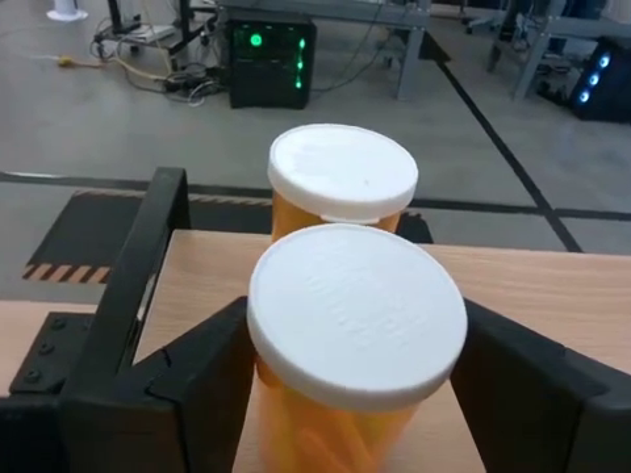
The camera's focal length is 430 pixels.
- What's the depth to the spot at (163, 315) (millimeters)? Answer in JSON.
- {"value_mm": 161}
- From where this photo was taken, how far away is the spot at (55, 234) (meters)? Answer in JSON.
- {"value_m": 1.548}
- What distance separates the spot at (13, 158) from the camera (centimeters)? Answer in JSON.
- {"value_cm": 187.6}
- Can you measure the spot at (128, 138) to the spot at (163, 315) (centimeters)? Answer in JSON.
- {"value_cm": 218.9}
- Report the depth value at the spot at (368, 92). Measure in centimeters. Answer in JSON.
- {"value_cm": 284.6}
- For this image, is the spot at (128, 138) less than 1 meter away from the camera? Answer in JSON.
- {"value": false}
